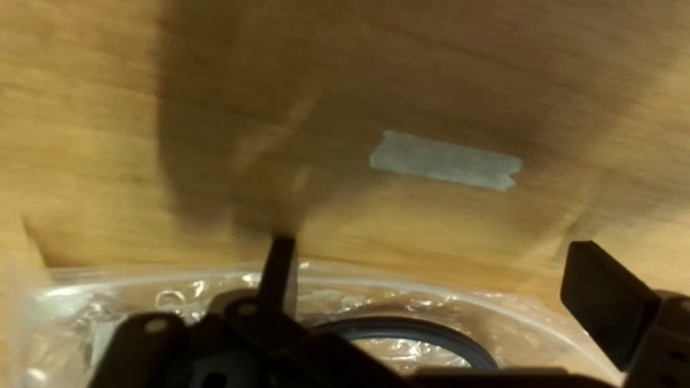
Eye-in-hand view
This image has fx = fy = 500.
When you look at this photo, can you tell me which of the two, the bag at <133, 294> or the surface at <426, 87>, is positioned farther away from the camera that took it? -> The bag at <133, 294> is the more distant one.
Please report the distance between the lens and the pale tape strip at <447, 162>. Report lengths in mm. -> Its depth is about 127 mm.
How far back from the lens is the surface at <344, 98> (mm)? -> About 110 mm from the camera.
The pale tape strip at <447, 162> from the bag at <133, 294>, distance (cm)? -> approx 10.8 cm
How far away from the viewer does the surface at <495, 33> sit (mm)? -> 100 mm, roughly.
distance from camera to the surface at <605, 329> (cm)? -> Around 13.6 cm.
